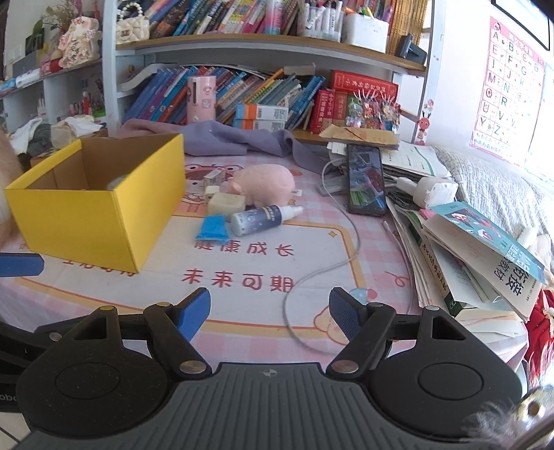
> Under 90 centimeters from the camera, the pink checked tablecloth at x=374, y=249?
[A] No
[B] Yes
[B]
> what's the real distance the pink plush pig at x=264, y=185 to the spray bottle at x=262, y=216
[A] 11 centimeters
[B] 39 centimeters
[C] 21 centimeters
[D] 6 centimeters
[D]
> Which lies at a shorter distance from the camera: the pink plush pig at x=264, y=185 or the surface at x=411, y=277?
[A] the pink plush pig at x=264, y=185
[B] the surface at x=411, y=277
[B]
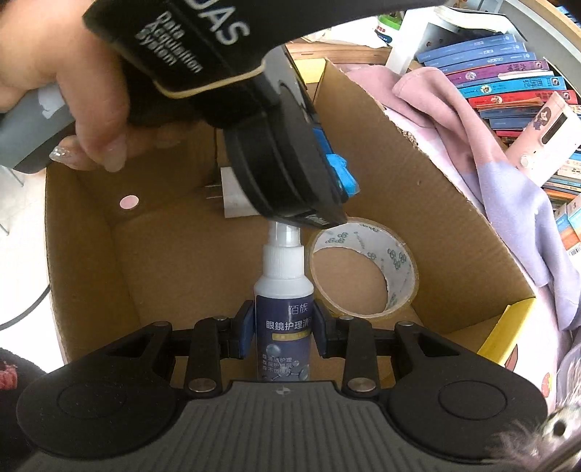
> Under 7 centimeters from the camera, the spray bottle at x=283, y=312?
[A] Yes
[B] No
[B]
> what's the real distance the spray bottle at x=283, y=312 to the surface at x=296, y=272
A rough figure will do.
2 centimeters.
> Which lies at a shorter distance from the camera: the surface at x=85, y=117 or the surface at x=512, y=235?
[A] the surface at x=85, y=117
[B] the surface at x=512, y=235
[A]
